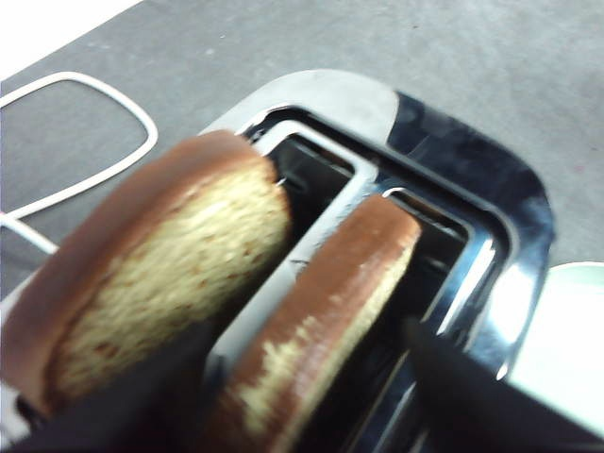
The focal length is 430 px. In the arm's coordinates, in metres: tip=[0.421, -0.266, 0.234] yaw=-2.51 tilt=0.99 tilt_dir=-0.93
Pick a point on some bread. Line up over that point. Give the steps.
Bread: at (326, 311)
Where the gripper would land: (312, 329)
Gap right in the picture ≈ 0.003 m
Gap up in the picture ≈ -0.005 m (measured parallel to the ground, though from here the point appears above the landing spot)
Picture right, in the arm's axes = (cos(yaw), sin(yaw)) = (cos(-2.51), sin(-2.51)) = (-0.807, -0.590)
Picture up, in the arm's axes = (-sin(yaw), cos(yaw)) = (0.590, -0.807)
Move = gap right * picture right + gap up * picture up = 0.003 * (-0.807, -0.590) + (-0.005) * (0.590, -0.807) = (-0.005, 0.002) m
New position = tip + move = (0.421, -0.266) + (-0.005, 0.002) = (0.416, -0.264) m
Distance to move = sqrt((-0.005)^2 + 0.002^2) = 0.005 m
Lined up before the move (within 0.02 m)? 0.005 < 0.02, so yes
